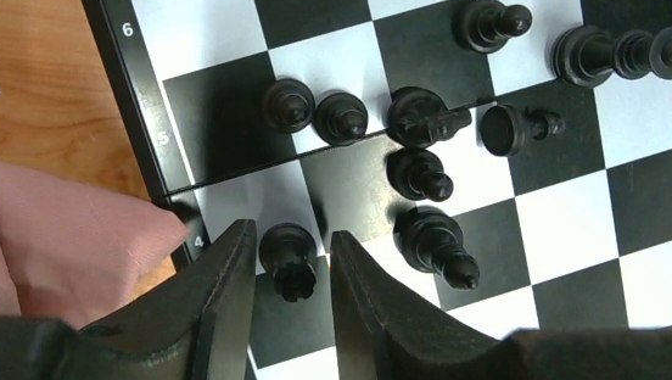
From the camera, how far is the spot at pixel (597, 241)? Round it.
approximately 7 inches

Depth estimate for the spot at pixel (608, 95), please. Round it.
approximately 7 inches

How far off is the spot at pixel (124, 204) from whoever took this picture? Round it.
approximately 6 inches

